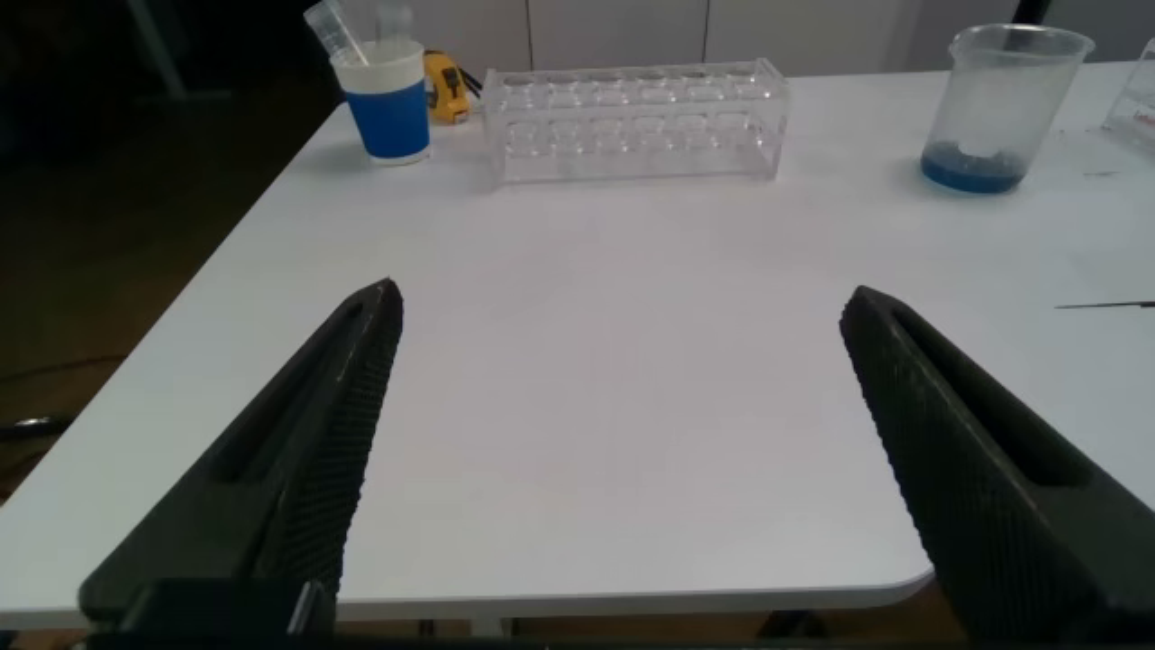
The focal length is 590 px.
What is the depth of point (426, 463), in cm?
27.6
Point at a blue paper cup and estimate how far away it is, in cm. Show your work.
Pixel: (383, 87)
Edges: (376, 44), (384, 162)
Size in the image = √((384 − 376)² + (162 − 44)²) = 118 px
Physical size ≈ 9.7 cm
Depth = focal length × physical size ÷ size in the image = 590 × 9.7 ÷ 118 = 48.5 cm
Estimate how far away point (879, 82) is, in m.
0.626
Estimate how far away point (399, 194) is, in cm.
48.6
